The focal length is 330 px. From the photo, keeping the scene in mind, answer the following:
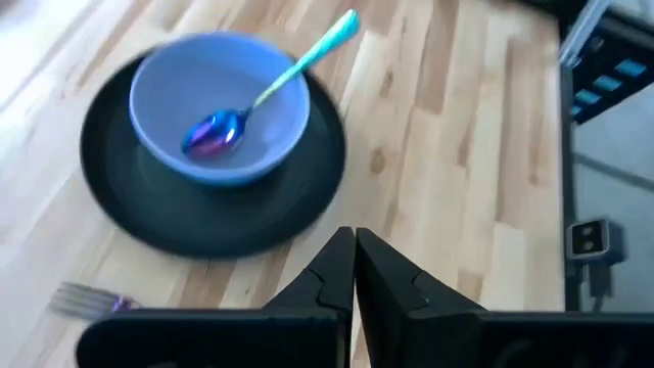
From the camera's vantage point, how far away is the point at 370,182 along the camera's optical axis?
1.254 feet

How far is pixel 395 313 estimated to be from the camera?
2.53 inches

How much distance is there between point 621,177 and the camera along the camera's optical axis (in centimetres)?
173.7

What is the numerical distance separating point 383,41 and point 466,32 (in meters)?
0.153

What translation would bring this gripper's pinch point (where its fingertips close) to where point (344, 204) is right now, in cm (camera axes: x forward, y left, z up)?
(25.6, -0.7, -0.1)

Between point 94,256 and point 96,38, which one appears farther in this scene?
point 96,38

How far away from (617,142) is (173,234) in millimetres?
2346

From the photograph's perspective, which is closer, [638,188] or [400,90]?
[400,90]

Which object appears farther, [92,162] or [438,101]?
[438,101]

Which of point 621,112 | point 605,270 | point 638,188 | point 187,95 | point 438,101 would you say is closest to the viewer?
point 187,95

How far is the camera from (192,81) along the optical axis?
33.0cm

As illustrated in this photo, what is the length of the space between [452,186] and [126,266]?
0.358m

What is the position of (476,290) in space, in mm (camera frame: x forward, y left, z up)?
(360, -161, -113)

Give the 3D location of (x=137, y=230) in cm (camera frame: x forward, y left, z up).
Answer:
(30.1, 17.6, -4.0)

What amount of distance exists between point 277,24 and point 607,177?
1992 millimetres

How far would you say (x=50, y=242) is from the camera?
29.0 centimetres

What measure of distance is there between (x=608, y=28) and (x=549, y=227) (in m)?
0.438

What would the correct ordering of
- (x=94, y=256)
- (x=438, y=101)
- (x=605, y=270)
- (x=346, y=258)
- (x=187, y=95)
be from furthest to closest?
(x=438, y=101) → (x=605, y=270) → (x=187, y=95) → (x=94, y=256) → (x=346, y=258)

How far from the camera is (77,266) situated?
0.288 m

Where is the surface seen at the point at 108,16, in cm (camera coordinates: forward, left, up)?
(39.2, 26.4, 20.4)

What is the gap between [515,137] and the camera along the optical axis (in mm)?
459

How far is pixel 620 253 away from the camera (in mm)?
355

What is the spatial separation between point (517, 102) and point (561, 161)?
104 millimetres

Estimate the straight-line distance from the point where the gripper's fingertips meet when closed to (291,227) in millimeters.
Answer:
226

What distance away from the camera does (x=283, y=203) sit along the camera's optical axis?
0.347m

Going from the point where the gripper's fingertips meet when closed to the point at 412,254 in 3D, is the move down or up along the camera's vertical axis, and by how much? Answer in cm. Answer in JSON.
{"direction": "down", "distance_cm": 5.4}

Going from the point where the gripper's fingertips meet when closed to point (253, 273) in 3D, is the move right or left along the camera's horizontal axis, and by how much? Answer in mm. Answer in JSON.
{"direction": "left", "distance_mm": 82}
